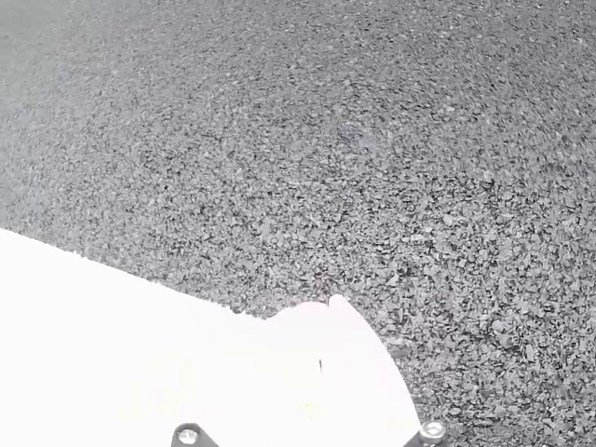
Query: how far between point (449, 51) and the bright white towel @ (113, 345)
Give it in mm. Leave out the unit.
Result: 136
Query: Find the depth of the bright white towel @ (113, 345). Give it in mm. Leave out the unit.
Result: 124
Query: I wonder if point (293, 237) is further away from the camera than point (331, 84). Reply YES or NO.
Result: NO
